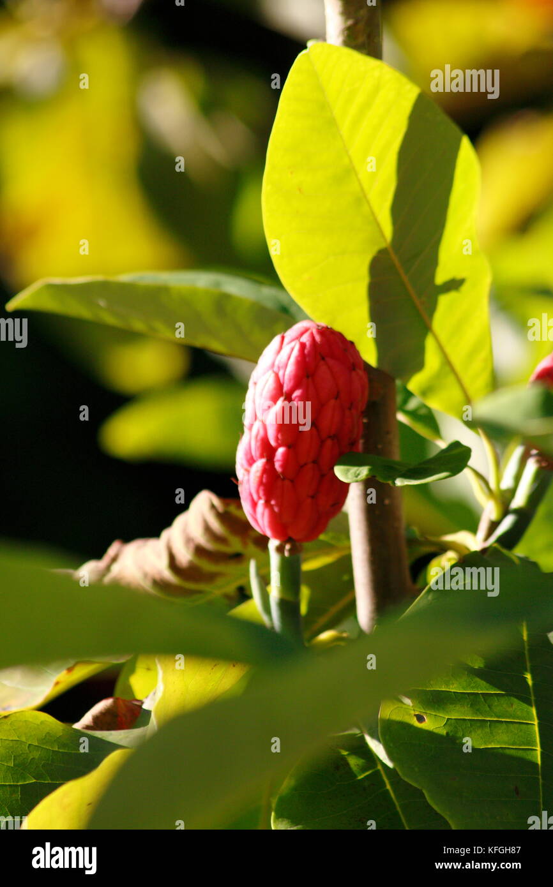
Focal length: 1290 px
**Question:** Tell me the actual length of the red aggregate fruit at (x=300, y=430).
**Answer:** 79 millimeters

**Question:** Does the width of the curled withered leaf at (x=186, y=554) exceed 50 millimeters? Answer yes or no.
**Answer:** no

**Question:** What width must the gripper clear to close on the green stalk at (x=286, y=589)?
**Answer:** 11 millimeters

**Question:** Does the red aggregate fruit at (x=300, y=430) measure less than 70 millimeters from side to side? Answer yes or no.
**Answer:** yes

**Question:** Before the grasp: does the green leaf at (x=380, y=221) fit within a 50 millimeters grip aperture? Answer yes or no.
**Answer:** no

**Question:** length the green leaf at (x=380, y=221) please
**Answer:** 149 millimeters

**Question:** The green stalk at (x=286, y=589) vs the curled withered leaf at (x=186, y=554), which is nearer the lens?
**Answer:** the green stalk

**Question:** From the camera, how far is the green leaf at (x=380, y=221)?
**Answer:** 488 millimeters

